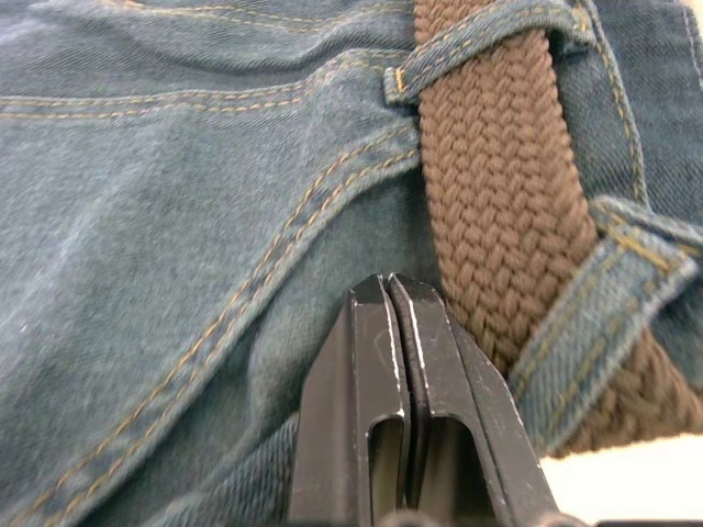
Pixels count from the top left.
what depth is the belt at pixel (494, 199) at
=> 8.5 cm
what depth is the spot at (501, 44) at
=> 9.4 cm
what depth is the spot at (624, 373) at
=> 6.8 cm
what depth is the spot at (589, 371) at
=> 6.8 cm
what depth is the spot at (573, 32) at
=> 10.4 cm
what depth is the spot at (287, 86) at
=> 11.8 cm
